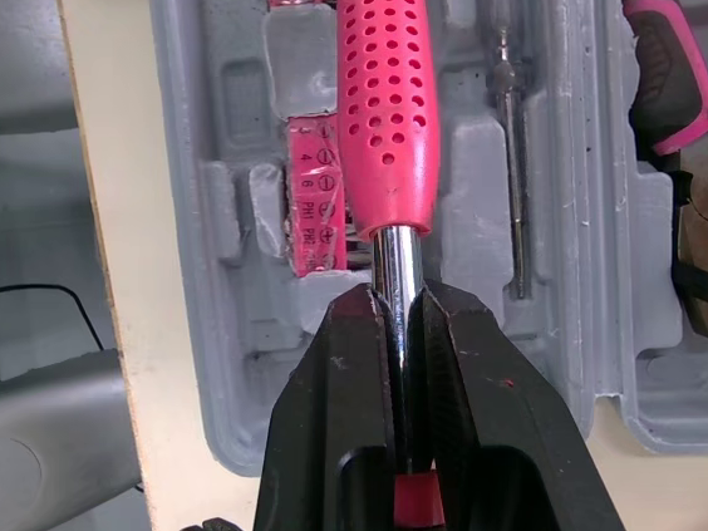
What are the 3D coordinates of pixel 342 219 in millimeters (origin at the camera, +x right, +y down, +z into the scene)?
(-4, -14, 145)

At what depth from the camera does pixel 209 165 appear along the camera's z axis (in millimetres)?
150

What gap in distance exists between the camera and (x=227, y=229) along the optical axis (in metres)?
0.15

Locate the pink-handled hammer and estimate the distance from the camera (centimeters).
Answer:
(384,96), 9.7 centimeters

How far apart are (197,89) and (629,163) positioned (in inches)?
5.03

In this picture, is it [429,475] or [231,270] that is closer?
[429,475]

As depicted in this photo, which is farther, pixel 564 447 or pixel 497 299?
pixel 497 299

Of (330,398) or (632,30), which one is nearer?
(330,398)

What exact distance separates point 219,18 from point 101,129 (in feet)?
0.18

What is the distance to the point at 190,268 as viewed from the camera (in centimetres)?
14.7

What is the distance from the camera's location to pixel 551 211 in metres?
0.13

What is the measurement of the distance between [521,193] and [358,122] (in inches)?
2.51

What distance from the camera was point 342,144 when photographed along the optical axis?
3.92 inches

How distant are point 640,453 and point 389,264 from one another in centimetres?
11.7

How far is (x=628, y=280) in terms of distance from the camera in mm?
133

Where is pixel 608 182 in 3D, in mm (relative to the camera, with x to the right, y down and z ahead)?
(69, -22, 132)

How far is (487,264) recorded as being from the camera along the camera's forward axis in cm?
14.0

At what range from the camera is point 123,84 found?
0.16 metres
